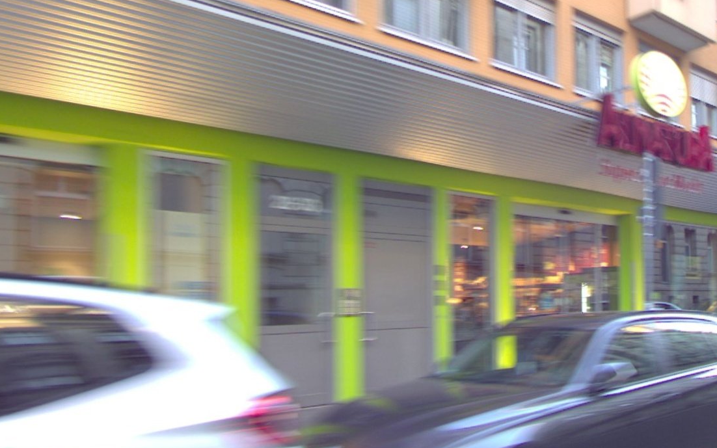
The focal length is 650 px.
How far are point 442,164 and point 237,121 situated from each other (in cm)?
318

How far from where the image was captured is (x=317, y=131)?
815 centimetres

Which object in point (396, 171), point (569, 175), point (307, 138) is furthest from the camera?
point (569, 175)

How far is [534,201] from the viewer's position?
11092 millimetres

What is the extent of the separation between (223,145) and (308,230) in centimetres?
143

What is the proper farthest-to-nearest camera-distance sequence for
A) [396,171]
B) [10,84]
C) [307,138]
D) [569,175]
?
[569,175]
[396,171]
[307,138]
[10,84]

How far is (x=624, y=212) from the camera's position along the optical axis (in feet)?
41.1

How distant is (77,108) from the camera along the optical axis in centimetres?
705

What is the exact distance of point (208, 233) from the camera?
8199 millimetres

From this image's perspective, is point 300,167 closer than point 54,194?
Yes

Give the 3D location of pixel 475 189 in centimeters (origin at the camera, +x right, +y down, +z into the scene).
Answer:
(185, -53, 1002)

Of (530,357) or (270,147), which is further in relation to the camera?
(270,147)

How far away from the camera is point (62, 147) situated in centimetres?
720

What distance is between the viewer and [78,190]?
2223cm

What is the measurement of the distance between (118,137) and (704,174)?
1030cm

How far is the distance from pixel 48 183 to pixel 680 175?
10.1 m

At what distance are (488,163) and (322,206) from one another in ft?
8.59

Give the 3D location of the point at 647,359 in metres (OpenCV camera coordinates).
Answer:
(2.16, 0.97, 4.54)

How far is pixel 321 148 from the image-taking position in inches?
336

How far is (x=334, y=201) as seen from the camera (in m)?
8.58

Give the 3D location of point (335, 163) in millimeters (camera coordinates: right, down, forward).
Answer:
(-278, -750, 8640)

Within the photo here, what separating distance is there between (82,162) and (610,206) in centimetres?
896

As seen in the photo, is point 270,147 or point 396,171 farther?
point 396,171
